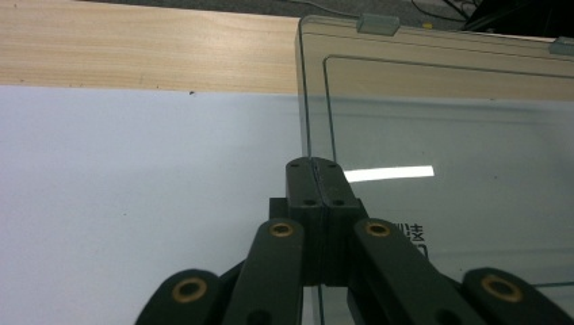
farther from camera: point (302,233) than the lid at (439,136)?
(a) No (b) Yes
=> a
farther from camera: point (325,71) than point (320,259)?
(a) Yes (b) No
=> a
farther from camera: point (108,267) than point (160,100)?
(a) No (b) Yes
=> a
Tell me the distance from the viewpoint to point (224,203).
(a) 141 millimetres (b) 59 millimetres (c) 91 millimetres
=> a
Report the depth value at point (368,188).
(a) 104 millimetres (b) 160 millimetres
=> b
Taking depth into account, what's the distance between the lid at (439,136) and point (368,188)?
(a) 37 millimetres (b) 64 millimetres (c) 190 millimetres (d) 111 millimetres
=> b
